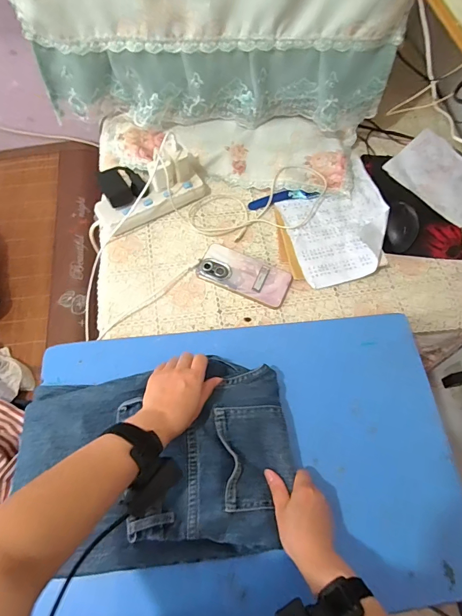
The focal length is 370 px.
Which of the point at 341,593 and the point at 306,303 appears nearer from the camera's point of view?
the point at 341,593

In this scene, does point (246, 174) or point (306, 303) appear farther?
point (246, 174)

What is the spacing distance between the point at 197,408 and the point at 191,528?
139 millimetres

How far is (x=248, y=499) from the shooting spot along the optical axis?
1.531 ft

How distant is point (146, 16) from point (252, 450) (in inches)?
27.58

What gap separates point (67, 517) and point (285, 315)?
443 millimetres

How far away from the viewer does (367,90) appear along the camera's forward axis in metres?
0.691

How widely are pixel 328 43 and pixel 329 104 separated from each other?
102mm

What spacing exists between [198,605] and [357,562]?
0.694ft

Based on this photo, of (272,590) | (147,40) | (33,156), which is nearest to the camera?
(272,590)

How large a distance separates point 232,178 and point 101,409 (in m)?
0.506

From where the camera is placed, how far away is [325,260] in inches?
27.04

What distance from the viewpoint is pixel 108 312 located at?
0.635m

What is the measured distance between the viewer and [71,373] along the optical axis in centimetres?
56.7

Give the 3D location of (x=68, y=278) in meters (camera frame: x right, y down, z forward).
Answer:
(-0.454, -0.081, 1.023)

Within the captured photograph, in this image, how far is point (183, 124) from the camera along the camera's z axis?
0.770 metres

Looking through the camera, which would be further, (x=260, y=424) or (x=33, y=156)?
(x=33, y=156)

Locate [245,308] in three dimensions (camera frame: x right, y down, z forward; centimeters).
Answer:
(2.6, 0.1, 64.8)

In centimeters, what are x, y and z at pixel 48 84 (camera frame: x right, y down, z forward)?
(-35.2, -43.2, 71.0)

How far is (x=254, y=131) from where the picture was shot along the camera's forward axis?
0.766 m

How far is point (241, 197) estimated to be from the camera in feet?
2.477

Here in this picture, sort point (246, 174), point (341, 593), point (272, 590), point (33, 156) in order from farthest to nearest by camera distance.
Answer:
point (33, 156) → point (246, 174) → point (272, 590) → point (341, 593)

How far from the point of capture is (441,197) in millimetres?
767
